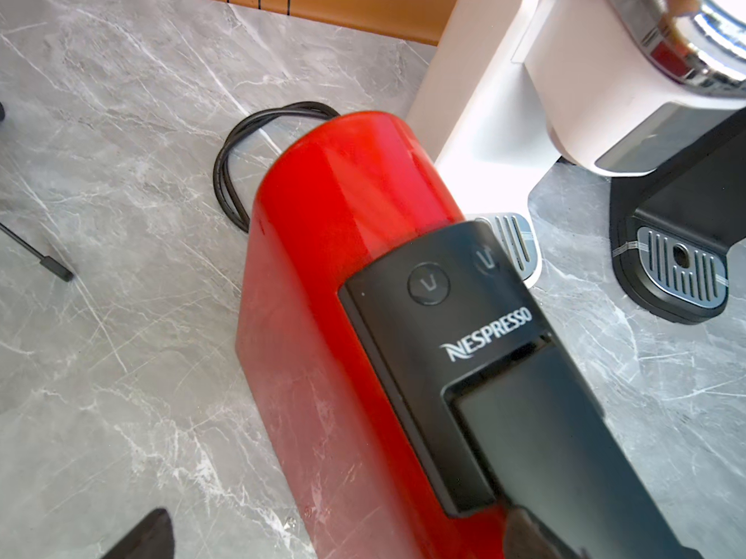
Which one's closer to the fingers, the red coffee machine at <430, 412> or the white machine at <598, 75>?
A: the red coffee machine
B: the white machine
-> A
